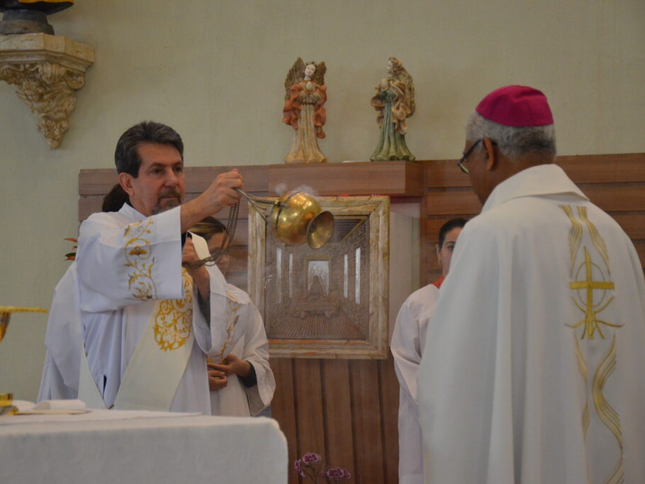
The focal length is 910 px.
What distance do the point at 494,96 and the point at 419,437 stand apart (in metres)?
2.36

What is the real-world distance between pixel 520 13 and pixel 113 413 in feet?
13.6

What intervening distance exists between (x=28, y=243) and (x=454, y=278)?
438 cm

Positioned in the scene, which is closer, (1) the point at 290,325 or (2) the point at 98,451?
(2) the point at 98,451

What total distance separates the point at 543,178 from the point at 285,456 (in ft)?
3.80

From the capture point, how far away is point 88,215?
19.0 ft

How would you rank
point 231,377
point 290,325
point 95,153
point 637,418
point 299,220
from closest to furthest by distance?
point 637,418
point 299,220
point 231,377
point 290,325
point 95,153

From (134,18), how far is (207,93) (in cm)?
72

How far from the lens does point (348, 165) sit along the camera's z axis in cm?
514

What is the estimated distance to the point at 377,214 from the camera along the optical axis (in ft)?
16.0

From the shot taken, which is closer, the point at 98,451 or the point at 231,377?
the point at 98,451

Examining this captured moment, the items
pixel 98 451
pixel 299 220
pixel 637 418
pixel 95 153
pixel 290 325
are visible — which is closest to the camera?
pixel 98 451

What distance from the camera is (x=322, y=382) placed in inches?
201

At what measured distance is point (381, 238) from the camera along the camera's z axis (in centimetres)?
487

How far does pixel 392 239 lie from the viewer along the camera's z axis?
501cm

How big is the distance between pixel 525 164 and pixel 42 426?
1434mm

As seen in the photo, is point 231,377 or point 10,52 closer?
point 231,377

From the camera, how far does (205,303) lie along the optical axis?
10.1 ft

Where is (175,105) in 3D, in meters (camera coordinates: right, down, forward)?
(-0.95, -0.88, 5.82)

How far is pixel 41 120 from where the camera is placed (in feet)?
19.2

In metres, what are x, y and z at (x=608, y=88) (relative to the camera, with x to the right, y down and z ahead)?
(1.60, -0.86, 5.07)

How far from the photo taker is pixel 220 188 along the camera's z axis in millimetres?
2701

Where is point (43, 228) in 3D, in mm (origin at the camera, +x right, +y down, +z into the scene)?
(-1854, -88, 6002)
